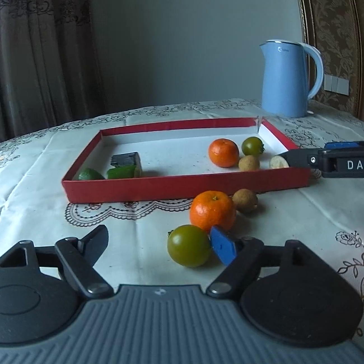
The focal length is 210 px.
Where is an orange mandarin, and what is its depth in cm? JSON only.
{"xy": [212, 211], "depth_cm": 17.4}
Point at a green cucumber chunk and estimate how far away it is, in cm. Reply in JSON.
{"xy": [121, 172], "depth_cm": 24.0}
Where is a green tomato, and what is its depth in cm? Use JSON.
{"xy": [189, 245], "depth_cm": 14.9}
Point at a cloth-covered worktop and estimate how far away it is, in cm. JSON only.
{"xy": [26, 202], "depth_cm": 25.9}
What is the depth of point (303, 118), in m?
0.497
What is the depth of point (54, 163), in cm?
36.2
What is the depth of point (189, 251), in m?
0.147
